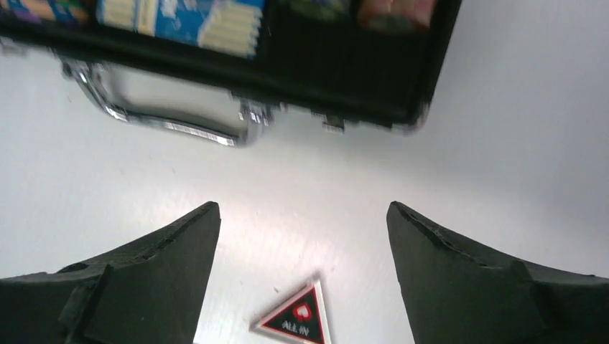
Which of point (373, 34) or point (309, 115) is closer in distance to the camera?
point (373, 34)

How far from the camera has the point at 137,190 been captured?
22.3cm

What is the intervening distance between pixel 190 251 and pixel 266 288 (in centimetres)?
14.3

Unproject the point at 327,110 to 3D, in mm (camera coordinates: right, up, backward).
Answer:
(12, 35, -173)

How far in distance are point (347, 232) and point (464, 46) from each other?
14.9 centimetres

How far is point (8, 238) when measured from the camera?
0.231m

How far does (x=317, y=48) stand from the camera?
177mm

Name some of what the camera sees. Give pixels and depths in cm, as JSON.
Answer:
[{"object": "silver handle", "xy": [164, 119], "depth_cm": 20.6}]

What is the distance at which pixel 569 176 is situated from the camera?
21.9cm

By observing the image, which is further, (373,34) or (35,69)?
(35,69)

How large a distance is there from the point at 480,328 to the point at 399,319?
0.192 meters

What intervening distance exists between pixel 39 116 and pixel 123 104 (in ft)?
0.199

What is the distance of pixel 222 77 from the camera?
170 mm

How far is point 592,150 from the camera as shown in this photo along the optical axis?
21.5 cm

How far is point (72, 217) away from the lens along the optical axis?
0.745ft

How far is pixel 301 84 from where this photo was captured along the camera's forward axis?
0.170 m

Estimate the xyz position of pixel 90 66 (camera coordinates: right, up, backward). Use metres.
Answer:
(-0.124, 0.061, -0.175)
